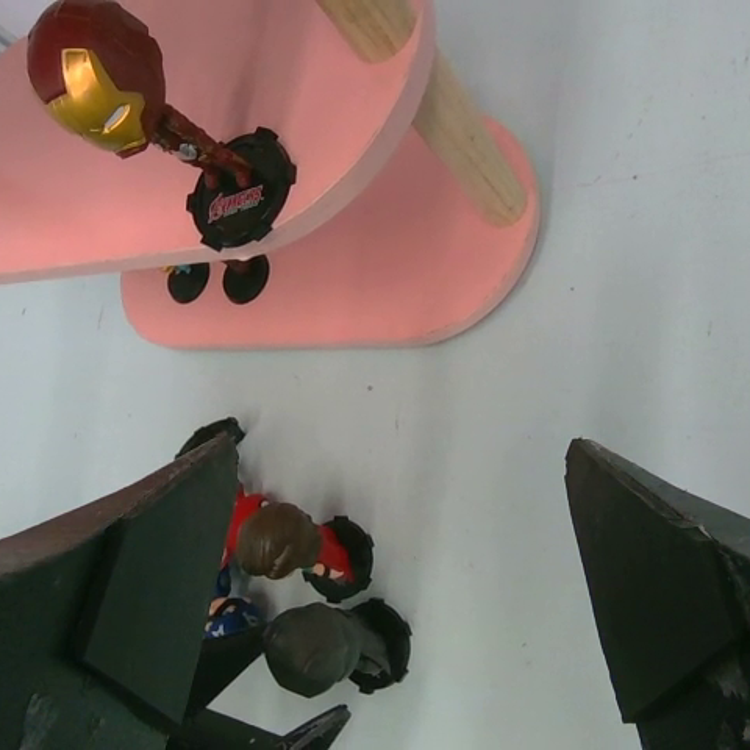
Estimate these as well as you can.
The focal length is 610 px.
The wooden post at pixel (464, 144) lies to the gripper's right.
The red-gold toy at pixel (94, 71) is positioned to the gripper's left.
